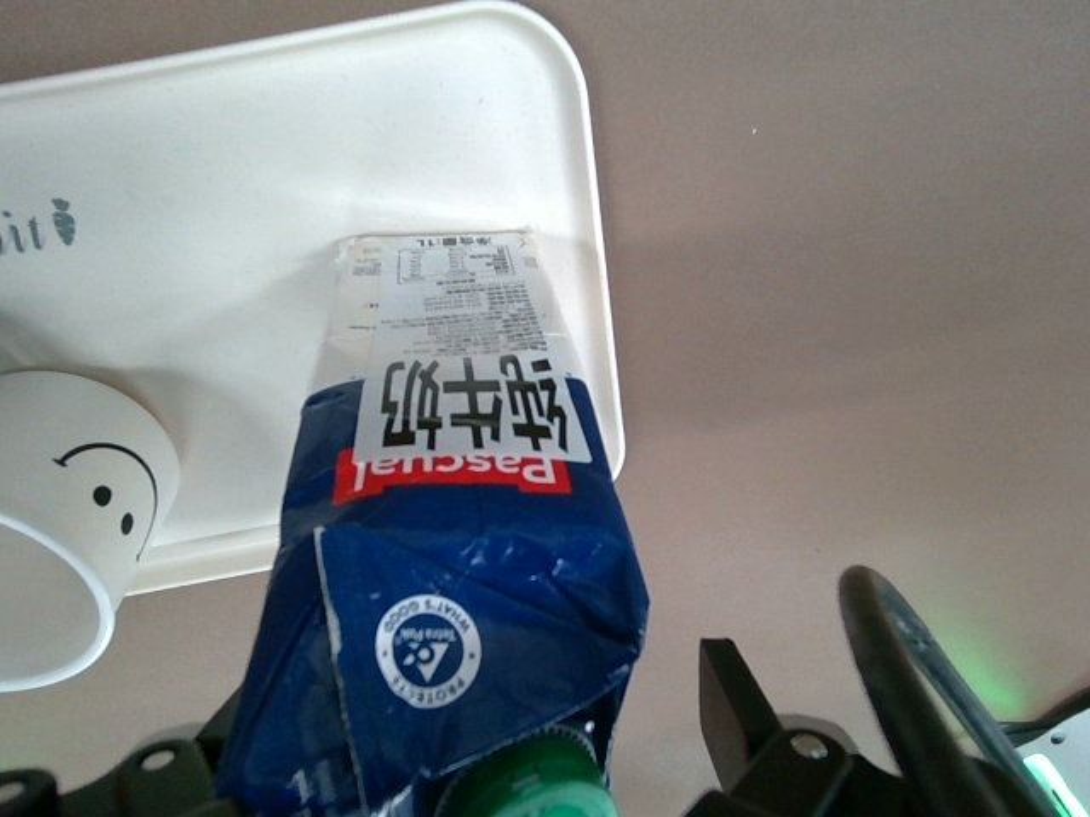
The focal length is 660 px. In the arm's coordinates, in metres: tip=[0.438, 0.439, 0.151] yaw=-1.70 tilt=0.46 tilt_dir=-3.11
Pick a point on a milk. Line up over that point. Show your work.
Milk: at (453, 511)
Spot straight below the gripper: (492, 362)
Offset right in the image ~ -0.008 m
Offset up in the image ~ 0.061 m (measured parallel to the ground, though from here the point appears below the landing spot)
Image right, in the arm's axes = (cos(yaw), sin(yaw)) = (cos(-1.70), sin(-1.70)) = (-0.129, -0.992)
Image up, in the arm's axes = (-sin(yaw), cos(yaw)) = (0.992, -0.129)
Move = offset right * image right + offset up * image up = -0.008 * (-0.129, -0.992) + 0.061 * (0.992, -0.129) = (0.062, 0.000) m
New position = tip + move = (0.438, 0.439) + (0.062, 0.000) = (0.500, 0.439) m
Length of the move = sqrt(0.062**2 + 0.000**2) = 0.062 m
Lined up already (within 0.02 m)? 0.062 >= 0.02, so no
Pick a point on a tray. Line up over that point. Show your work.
Tray: at (256, 188)
Spot straight below the gripper: (492, 362)
Offset right in the image ~ -0.083 m
Offset up in the image ~ 0.079 m
Image right, in the arm's axes = (cos(yaw), sin(yaw)) = (cos(-1.70), sin(-1.70)) = (-0.129, -0.992)
Image up, in the arm's axes = (-sin(yaw), cos(yaw)) = (0.992, -0.129)
Move = offset right * image right + offset up * image up = -0.083 * (-0.129, -0.992) + 0.079 * (0.992, -0.129) = (0.089, 0.072) m
New position = tip + move = (0.438, 0.439) + (0.089, 0.072) = (0.527, 0.511) m
Length of the move = sqrt(0.089**2 + 0.072**2) = 0.114 m
Lined up already (within 0.02 m)? 0.114 >= 0.02, so no
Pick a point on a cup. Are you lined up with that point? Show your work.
Cup: at (67, 511)
Spot straight below the gripper: (492, 362)
Offset right in the image ~ -0.145 m
Offset up in the image ~ -0.007 m
Image right, in the arm's axes = (cos(yaw), sin(yaw)) = (cos(-1.70), sin(-1.70)) = (-0.129, -0.992)
Image up, in the arm's axes = (-sin(yaw), cos(yaw)) = (0.992, -0.129)
Move = offset right * image right + offset up * image up = -0.145 * (-0.129, -0.992) + (-0.007) * (0.992, -0.129) = (0.012, 0.145) m
New position = tip + move = (0.438, 0.439) + (0.012, 0.145) = (0.450, 0.584) m
Length of the move = sqrt(0.012**2 + 0.145**2) = 0.145 m
Lined up (within 0.02 m)? 0.145 >= 0.02, so no
